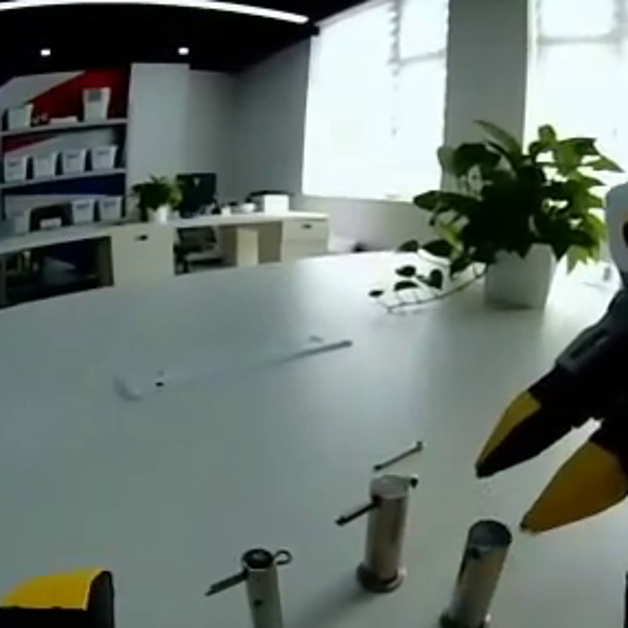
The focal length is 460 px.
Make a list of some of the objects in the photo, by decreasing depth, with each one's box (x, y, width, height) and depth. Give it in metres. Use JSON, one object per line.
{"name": "white storage bin", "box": [92, 144, 26, 27], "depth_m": 4.075}
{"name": "white storage bin", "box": [83, 88, 29, 35], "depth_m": 3.774}
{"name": "white storage bin", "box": [2, 153, 26, 31], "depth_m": 3.360}
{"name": "green potted plant", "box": [133, 177, 49, 46], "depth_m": 2.920}
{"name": "green potted plant", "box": [389, 123, 232, 186], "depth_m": 0.757}
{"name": "metal cylinder", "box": [357, 475, 59, 118], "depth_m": 0.227}

